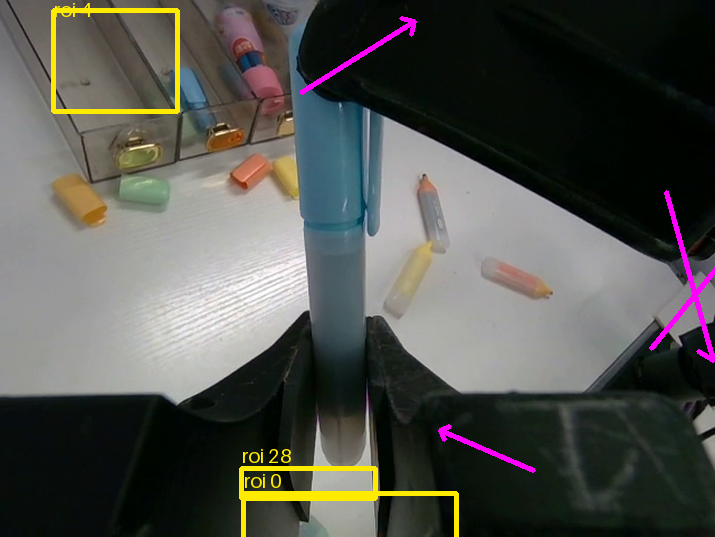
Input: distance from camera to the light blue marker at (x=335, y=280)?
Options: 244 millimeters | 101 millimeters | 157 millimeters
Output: 101 millimeters
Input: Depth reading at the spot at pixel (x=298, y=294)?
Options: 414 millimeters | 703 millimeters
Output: 414 millimeters
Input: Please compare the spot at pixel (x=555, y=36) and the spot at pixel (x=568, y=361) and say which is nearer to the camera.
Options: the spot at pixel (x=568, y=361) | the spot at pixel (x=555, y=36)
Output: the spot at pixel (x=555, y=36)
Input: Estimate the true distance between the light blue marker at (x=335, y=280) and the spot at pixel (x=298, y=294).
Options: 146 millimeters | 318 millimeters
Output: 318 millimeters
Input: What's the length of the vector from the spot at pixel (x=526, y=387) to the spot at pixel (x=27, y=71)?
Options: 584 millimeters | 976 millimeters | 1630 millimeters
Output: 584 millimeters
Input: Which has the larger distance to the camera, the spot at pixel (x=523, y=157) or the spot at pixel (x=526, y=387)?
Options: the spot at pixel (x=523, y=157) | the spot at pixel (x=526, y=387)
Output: the spot at pixel (x=526, y=387)
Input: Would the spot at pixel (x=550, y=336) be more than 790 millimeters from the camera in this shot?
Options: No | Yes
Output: No
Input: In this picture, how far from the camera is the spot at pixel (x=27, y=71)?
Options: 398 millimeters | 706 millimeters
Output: 398 millimeters
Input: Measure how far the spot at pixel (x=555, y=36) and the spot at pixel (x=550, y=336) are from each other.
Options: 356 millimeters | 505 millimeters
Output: 505 millimeters
